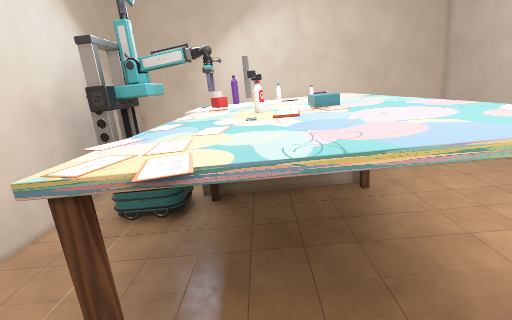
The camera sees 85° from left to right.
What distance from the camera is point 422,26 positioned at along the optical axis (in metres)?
3.55

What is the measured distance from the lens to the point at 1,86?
5.993ft

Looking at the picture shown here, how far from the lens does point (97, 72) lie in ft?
6.10

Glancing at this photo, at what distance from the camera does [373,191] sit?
220.3cm

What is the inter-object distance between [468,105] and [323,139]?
2.375ft

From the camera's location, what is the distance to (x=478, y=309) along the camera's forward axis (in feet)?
3.42

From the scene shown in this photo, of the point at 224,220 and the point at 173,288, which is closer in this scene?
the point at 173,288

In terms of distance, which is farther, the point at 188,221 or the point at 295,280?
the point at 188,221

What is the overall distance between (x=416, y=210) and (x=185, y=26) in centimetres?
333.1

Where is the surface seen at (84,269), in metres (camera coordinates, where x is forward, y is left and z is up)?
(0.648, 0.399, -0.255)

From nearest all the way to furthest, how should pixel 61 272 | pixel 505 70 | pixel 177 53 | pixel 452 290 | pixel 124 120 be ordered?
pixel 452 290, pixel 61 272, pixel 177 53, pixel 124 120, pixel 505 70

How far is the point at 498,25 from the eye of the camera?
2830mm

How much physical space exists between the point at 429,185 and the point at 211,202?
1752 mm

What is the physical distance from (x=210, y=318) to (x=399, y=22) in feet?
12.93

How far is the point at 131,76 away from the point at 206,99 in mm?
1863

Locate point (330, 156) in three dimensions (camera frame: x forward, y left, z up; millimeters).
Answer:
(552, -147, 7)

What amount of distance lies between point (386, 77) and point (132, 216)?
346.5cm

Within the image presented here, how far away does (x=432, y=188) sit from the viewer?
2.15 meters

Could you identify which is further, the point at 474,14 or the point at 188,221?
the point at 474,14

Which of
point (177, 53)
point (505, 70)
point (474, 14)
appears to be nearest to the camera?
point (177, 53)

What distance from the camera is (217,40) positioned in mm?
3620

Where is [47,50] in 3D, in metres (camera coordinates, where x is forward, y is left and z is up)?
(2.258, 1.688, 0.886)

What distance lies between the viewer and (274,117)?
124.8 centimetres
